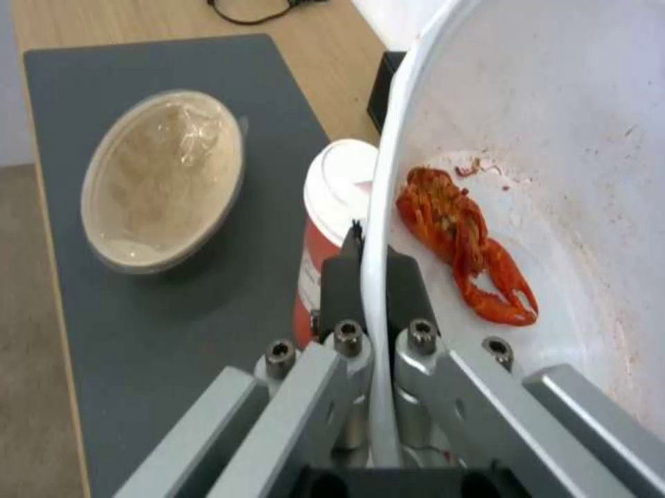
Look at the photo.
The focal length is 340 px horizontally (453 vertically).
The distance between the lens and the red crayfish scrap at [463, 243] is 17.9 cm.
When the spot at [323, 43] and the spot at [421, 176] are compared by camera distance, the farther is the spot at [323, 43].
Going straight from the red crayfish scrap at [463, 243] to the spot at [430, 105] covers 5.7 cm.
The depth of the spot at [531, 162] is 19.4 cm.
